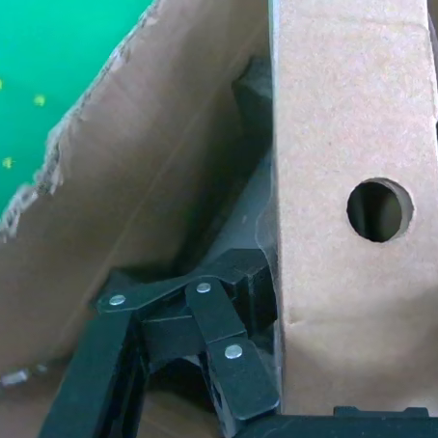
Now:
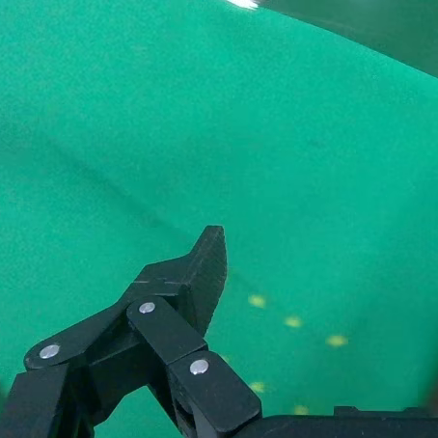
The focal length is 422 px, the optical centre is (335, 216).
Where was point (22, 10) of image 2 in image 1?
out of view
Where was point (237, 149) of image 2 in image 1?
out of view
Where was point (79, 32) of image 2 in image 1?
out of view
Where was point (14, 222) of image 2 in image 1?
out of view
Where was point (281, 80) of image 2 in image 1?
out of view
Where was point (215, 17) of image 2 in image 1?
out of view
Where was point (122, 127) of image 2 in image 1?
out of view
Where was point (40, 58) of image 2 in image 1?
out of view
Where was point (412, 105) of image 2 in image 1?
out of view
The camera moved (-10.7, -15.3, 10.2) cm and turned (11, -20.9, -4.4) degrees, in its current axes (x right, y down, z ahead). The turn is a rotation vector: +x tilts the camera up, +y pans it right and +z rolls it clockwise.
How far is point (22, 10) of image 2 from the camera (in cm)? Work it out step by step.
In image 1: out of view, so can't triangulate
Depth ≈ 73.5 cm
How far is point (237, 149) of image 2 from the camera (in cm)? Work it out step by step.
In image 1: out of view, so can't triangulate
Depth ≈ 56.5 cm
